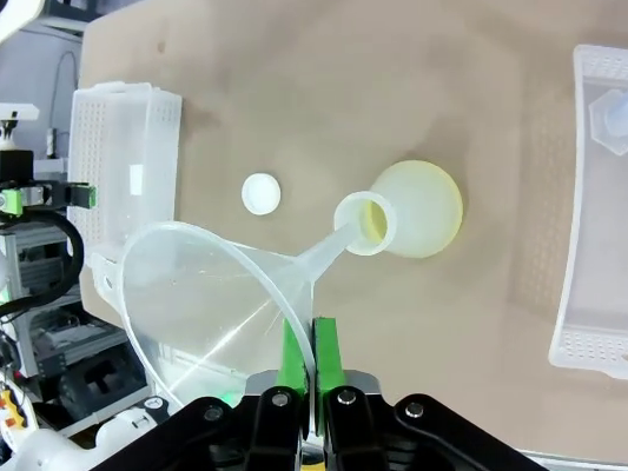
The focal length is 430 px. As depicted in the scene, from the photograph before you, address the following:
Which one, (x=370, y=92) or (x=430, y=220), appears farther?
(x=370, y=92)

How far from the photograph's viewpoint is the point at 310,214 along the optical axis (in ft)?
1.713

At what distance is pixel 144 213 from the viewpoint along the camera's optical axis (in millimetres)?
583

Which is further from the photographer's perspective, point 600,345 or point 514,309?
point 514,309

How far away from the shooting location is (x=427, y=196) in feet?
1.356

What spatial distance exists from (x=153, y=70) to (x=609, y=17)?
0.637 m

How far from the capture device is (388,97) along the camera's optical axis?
456 mm

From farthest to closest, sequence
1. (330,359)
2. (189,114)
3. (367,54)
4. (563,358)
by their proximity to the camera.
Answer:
(189,114), (367,54), (563,358), (330,359)

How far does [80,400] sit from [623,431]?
7.529ft

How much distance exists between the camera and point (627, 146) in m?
0.346

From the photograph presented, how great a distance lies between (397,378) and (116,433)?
525 mm

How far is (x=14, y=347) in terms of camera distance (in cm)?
143.2

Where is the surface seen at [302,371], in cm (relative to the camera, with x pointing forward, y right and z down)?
(11.4, -0.3, 3.8)

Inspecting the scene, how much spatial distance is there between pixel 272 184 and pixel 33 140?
2625mm

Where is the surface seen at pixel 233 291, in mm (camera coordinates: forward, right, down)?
(178, -34, 24)

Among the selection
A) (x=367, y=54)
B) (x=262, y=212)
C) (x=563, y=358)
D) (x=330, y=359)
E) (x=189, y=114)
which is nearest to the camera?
(x=330, y=359)

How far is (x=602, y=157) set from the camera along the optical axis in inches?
14.18

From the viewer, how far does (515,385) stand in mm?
430

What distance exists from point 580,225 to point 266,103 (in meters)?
0.399

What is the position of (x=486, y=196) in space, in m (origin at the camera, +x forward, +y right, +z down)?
(0.424, 0.181, -0.041)

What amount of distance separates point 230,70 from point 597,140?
0.464m

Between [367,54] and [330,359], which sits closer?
[330,359]

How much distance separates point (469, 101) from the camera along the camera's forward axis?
417 mm
